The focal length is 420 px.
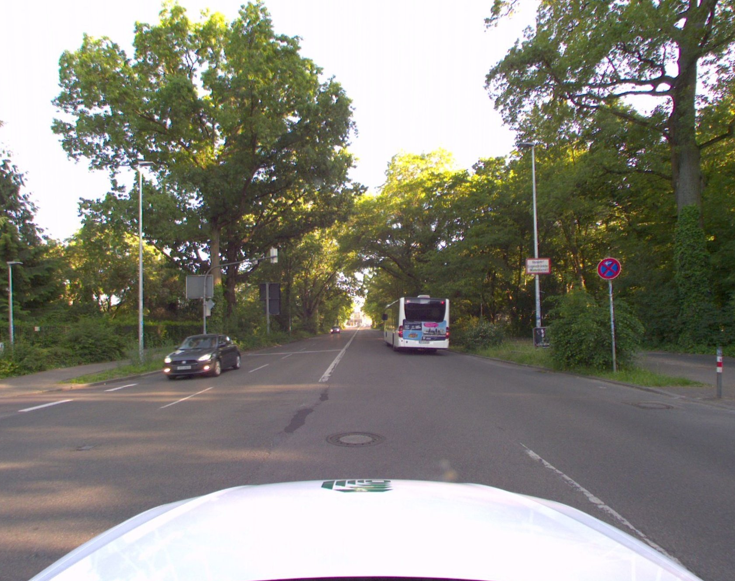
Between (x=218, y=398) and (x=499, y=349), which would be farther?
(x=499, y=349)

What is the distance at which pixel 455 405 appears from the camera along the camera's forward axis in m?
7.84

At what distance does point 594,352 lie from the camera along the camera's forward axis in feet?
40.7

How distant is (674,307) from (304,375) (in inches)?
603

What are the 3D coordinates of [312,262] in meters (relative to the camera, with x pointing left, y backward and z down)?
(8.04, -60.43, -3.88)

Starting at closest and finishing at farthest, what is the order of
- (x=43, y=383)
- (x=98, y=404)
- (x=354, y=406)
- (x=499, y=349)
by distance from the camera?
(x=354, y=406), (x=98, y=404), (x=43, y=383), (x=499, y=349)

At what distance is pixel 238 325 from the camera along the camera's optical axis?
30067mm

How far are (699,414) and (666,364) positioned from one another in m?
7.85

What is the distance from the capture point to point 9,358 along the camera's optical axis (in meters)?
14.2

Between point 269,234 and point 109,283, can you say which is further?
point 109,283

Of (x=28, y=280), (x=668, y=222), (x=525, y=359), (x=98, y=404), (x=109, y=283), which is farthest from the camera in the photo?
(x=109, y=283)

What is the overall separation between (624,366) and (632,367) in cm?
19

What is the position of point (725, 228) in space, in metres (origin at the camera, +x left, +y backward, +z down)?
(-13.96, -17.39, -2.36)

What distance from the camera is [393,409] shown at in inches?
294

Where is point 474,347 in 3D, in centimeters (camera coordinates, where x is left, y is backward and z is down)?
(-540, -2179, 293)

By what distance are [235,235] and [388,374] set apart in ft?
75.0

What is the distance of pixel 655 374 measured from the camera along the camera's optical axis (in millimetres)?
10808

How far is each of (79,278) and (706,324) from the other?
44731mm

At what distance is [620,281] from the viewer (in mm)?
23429

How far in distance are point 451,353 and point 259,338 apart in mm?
15915

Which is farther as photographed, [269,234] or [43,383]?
[269,234]

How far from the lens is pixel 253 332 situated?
3208 cm

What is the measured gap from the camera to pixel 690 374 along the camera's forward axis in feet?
37.0
